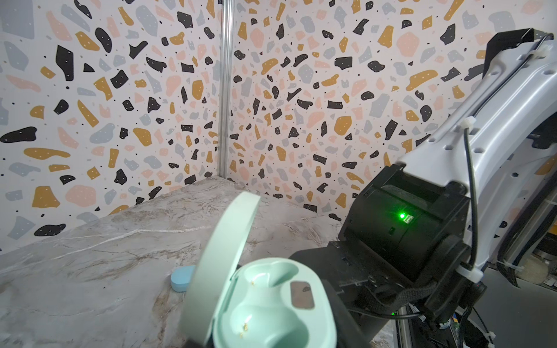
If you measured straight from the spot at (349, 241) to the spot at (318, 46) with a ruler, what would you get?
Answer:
approx. 63.9 cm
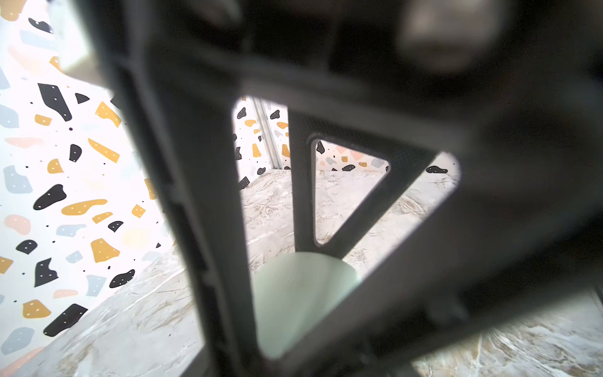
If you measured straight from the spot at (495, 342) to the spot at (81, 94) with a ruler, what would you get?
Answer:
approx. 72.1 cm
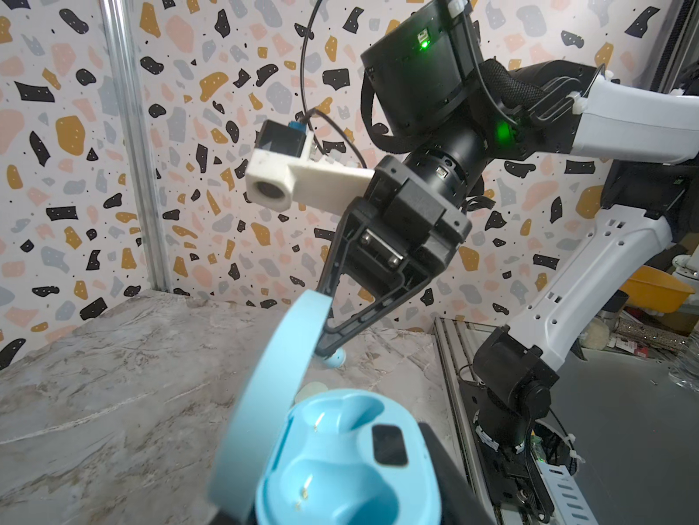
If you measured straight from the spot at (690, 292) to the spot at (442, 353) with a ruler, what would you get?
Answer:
approx. 62.5 cm
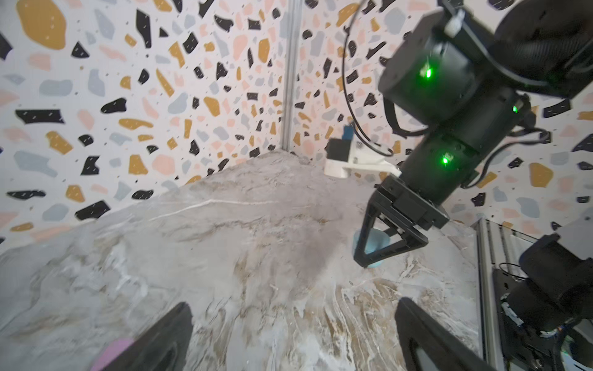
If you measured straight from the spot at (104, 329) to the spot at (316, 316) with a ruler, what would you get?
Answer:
approx. 30.4 cm
